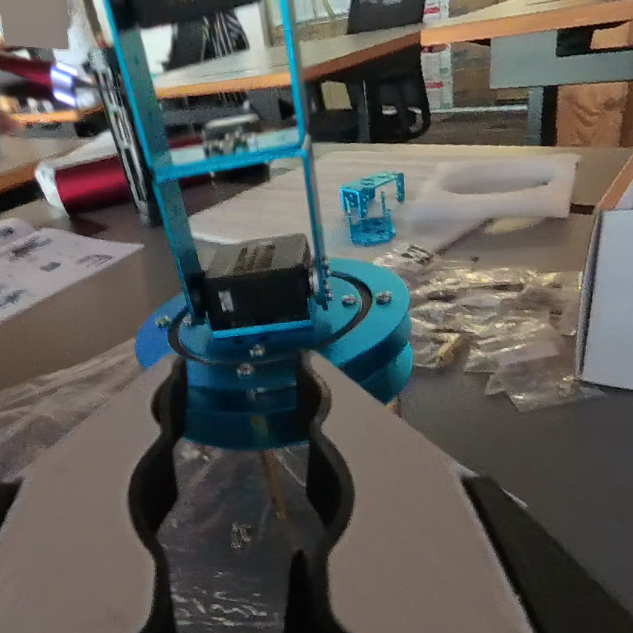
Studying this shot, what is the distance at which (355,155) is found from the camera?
0.803 m

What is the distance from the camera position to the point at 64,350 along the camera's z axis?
0.444 meters

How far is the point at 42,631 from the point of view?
0.202 ft

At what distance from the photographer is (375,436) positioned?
0.338ft

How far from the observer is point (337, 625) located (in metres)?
0.066

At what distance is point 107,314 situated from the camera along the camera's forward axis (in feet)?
1.615

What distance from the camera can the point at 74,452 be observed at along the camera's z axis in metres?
0.093
